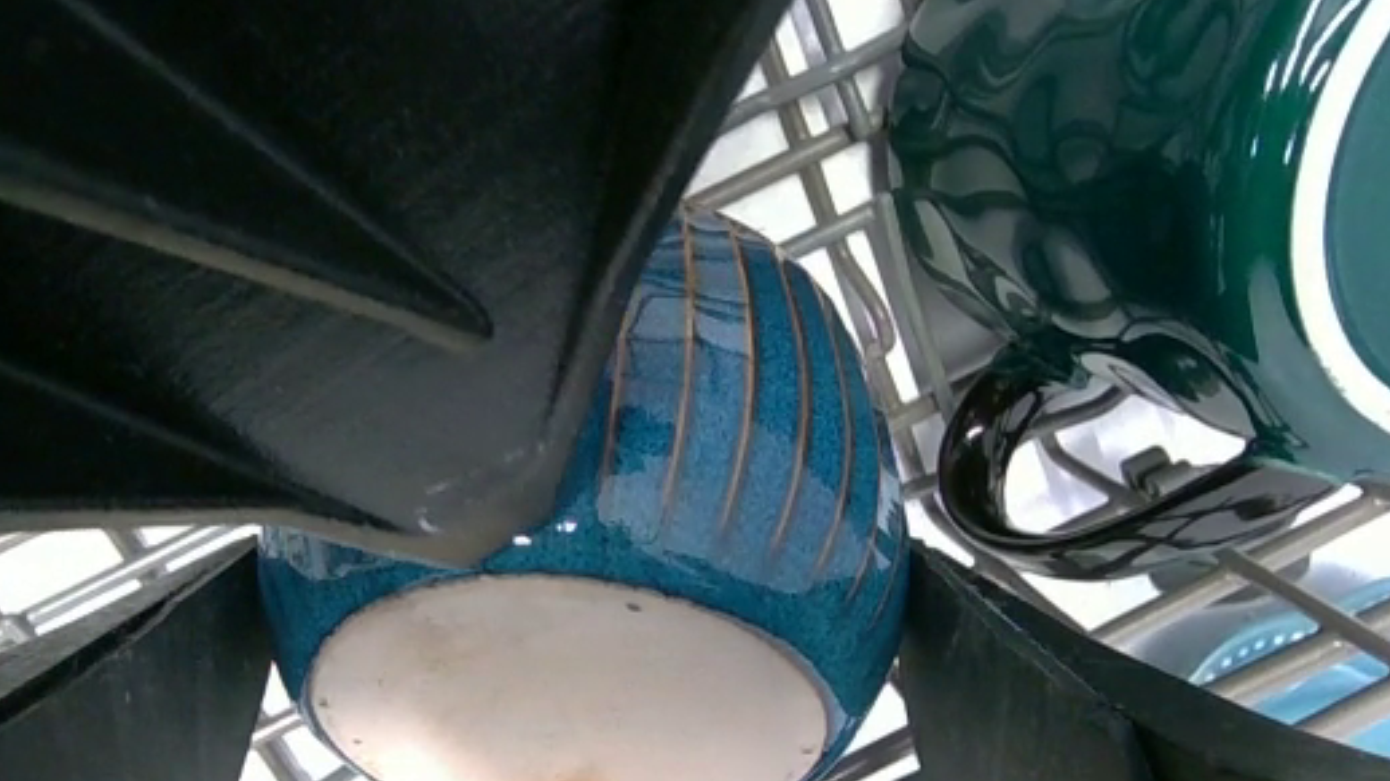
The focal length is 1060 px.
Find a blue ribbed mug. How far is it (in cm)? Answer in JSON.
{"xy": [672, 653], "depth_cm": 11.5}
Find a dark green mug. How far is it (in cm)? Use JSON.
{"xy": [1173, 138], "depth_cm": 12.6}
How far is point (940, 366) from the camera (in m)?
0.213
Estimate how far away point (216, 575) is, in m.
0.127
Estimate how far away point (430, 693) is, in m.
0.122
